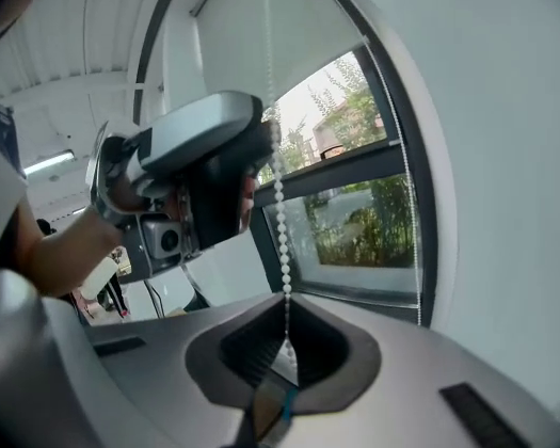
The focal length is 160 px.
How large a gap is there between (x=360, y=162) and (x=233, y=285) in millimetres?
766

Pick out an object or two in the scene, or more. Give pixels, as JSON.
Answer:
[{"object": "blind", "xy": [267, 36]}, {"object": "chain", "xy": [281, 207]}]

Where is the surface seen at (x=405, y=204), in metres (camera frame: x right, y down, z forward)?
(0.491, -0.073, 0.521)

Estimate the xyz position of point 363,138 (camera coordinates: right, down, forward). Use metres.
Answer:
(0.330, -0.342, 0.542)

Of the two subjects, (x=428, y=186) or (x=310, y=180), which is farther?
(x=310, y=180)

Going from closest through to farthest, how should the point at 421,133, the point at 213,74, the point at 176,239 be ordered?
1. the point at 176,239
2. the point at 421,133
3. the point at 213,74

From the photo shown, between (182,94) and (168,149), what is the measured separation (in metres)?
0.893

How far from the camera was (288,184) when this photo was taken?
0.619m

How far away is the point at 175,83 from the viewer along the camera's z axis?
558 mm

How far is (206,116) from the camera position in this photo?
0.213ft

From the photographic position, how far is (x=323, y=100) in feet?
1.848

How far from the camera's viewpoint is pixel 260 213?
87.9 centimetres

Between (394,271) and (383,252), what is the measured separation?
108 mm

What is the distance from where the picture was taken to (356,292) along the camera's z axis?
2.409ft

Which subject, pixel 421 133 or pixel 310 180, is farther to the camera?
pixel 310 180

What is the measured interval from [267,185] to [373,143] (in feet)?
1.503

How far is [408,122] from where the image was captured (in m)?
0.259

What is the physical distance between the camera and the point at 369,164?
39.4cm
